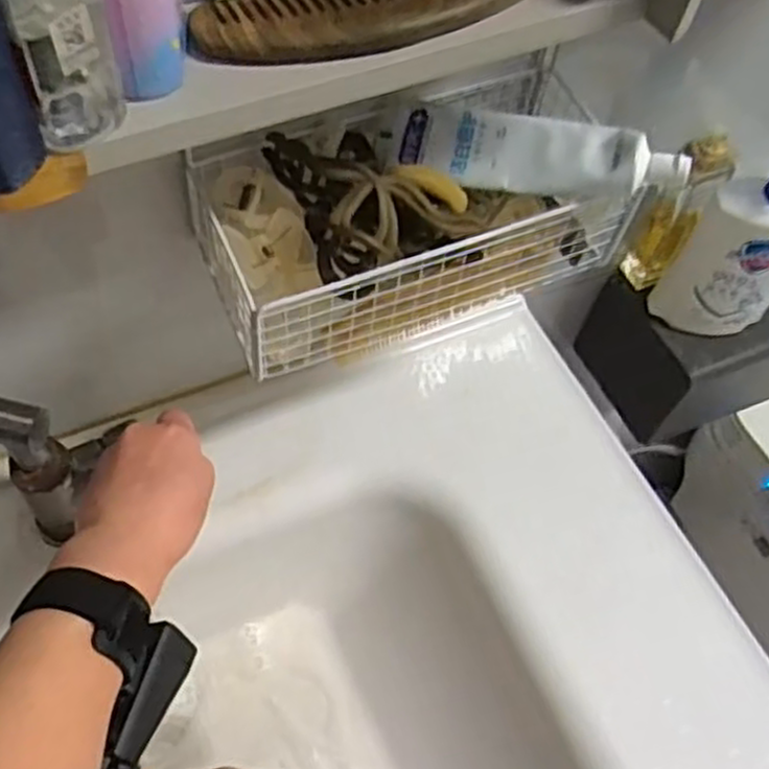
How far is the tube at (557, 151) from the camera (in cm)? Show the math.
Endpoints: (386, 135), (687, 176)
Actual size ≈ 16.2 cm
Apparent size = √((687 − 386)² + (176 − 135)²) = 304 px
Focal length ≈ 830 px
Distance = focal length × actual size ÷ apparent size = 830 × 16.2 ÷ 304 = 44.2 cm
